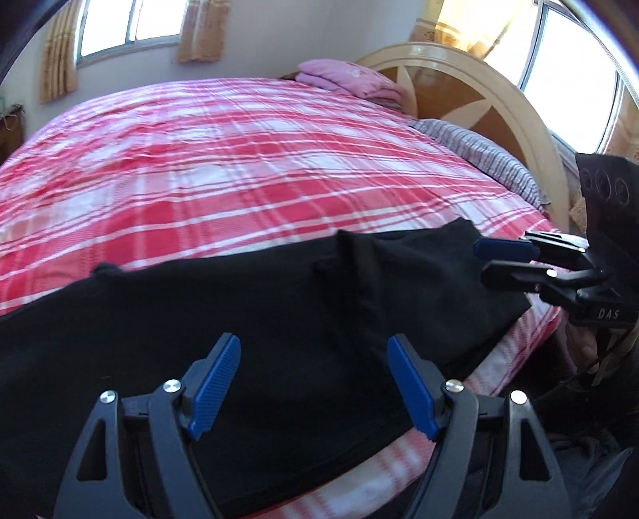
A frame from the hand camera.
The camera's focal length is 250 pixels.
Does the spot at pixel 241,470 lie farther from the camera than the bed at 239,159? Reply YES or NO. NO.
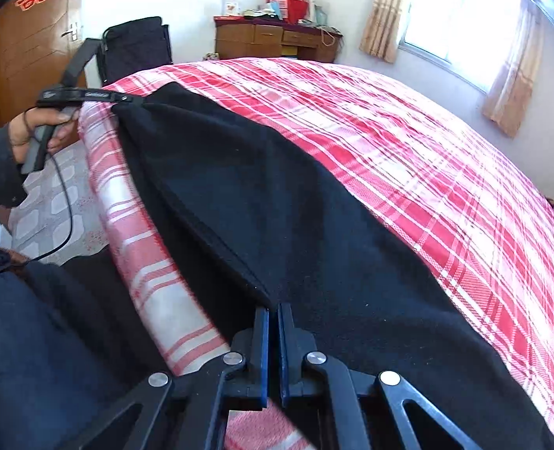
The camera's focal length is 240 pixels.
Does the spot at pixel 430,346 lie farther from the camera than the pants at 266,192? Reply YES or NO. NO.
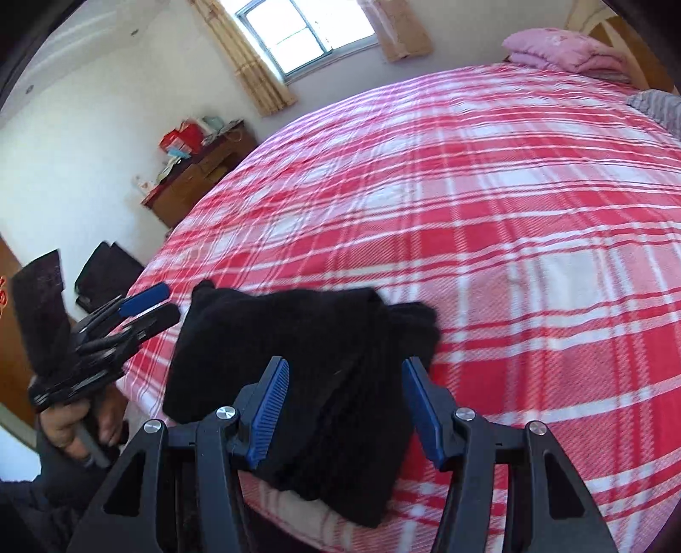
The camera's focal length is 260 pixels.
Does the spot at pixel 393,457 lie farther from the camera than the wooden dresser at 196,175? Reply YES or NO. NO.
